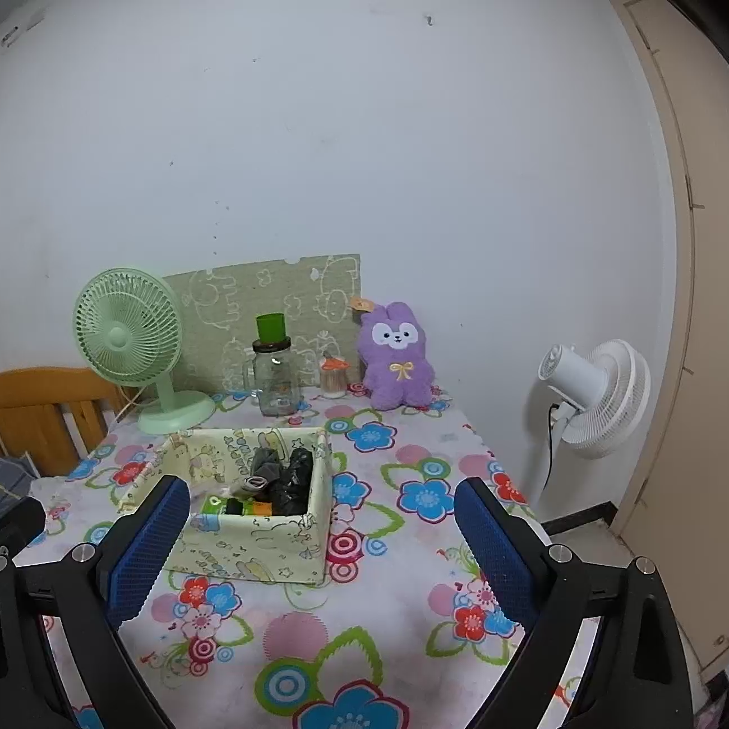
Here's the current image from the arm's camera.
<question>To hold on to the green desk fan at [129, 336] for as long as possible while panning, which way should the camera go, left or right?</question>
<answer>left</answer>
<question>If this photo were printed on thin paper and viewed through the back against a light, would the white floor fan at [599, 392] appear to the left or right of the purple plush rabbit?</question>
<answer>left</answer>
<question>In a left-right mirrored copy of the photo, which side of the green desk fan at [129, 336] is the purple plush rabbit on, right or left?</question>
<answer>left</answer>
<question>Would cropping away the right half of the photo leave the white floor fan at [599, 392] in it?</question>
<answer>no</answer>
